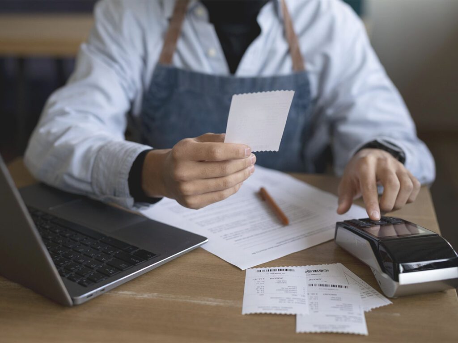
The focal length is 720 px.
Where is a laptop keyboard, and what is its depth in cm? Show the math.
Position in the image: (85, 250)
Edges: (32, 218), (150, 259)
Apparent span = sqrt((150 - 32)**2 + (259 - 218)**2) = 125 px
True span ~ 14.8 cm
Depth = focal length * true span / apparent span = 720 * 14.8 / 125 = 85.2 cm
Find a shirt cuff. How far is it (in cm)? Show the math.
Position in the image: (115, 171)
Edges: (108, 202), (122, 140)
Apparent span = sqrt((122 - 108)**2 + (202 - 140)**2) = 64 px
True span ~ 8.7 cm
Depth = focal length * true span / apparent span = 720 * 8.7 / 64 = 97.9 cm
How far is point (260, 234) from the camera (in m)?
0.931
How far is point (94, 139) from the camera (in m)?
1.054
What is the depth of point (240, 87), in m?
1.256
